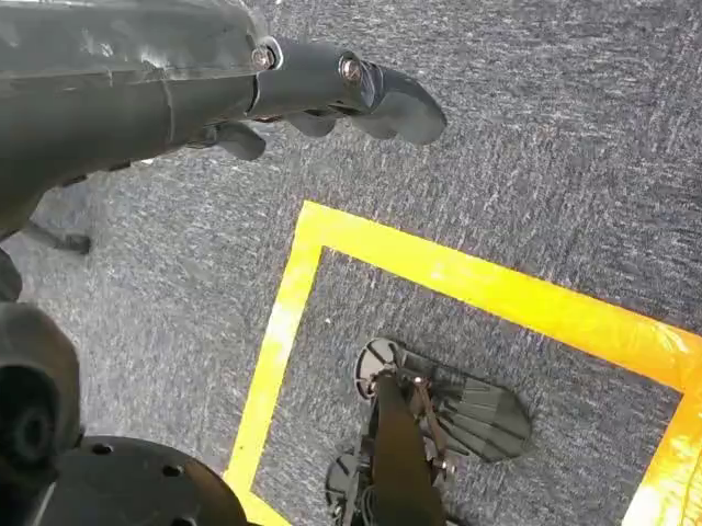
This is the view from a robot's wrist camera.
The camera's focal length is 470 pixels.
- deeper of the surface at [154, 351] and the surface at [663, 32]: the surface at [154, 351]
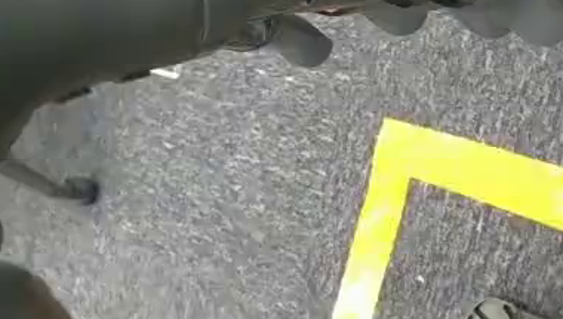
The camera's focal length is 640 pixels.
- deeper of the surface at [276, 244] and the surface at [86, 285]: the surface at [86, 285]
